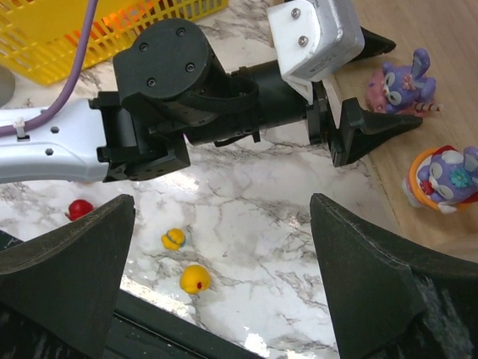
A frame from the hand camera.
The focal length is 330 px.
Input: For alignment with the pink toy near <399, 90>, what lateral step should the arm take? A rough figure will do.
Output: 15 centimetres to the right
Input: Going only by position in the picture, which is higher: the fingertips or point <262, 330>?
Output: the fingertips
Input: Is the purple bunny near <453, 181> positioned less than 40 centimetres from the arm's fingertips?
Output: yes
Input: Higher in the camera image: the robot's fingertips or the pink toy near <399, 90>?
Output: the pink toy near <399, 90>
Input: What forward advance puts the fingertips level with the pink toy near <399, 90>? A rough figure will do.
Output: 15 centimetres
